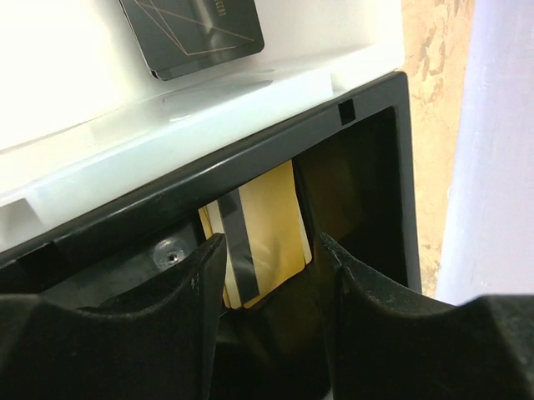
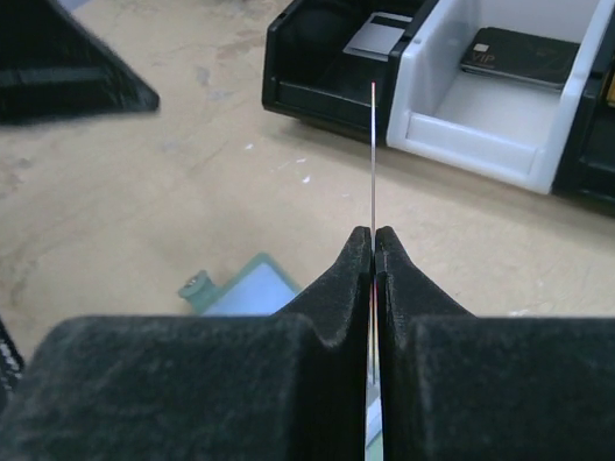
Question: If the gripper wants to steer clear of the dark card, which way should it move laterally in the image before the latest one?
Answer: right

